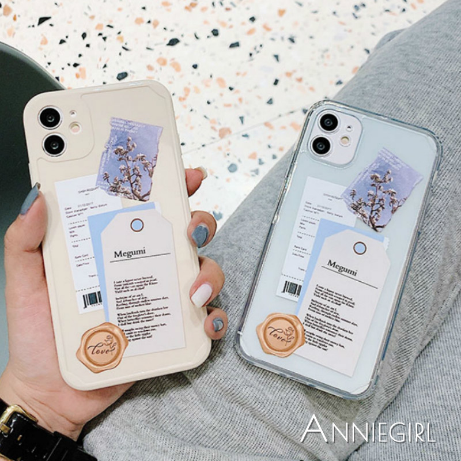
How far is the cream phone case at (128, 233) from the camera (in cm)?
24.3
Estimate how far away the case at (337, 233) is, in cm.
25.6
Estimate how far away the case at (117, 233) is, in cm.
24.3
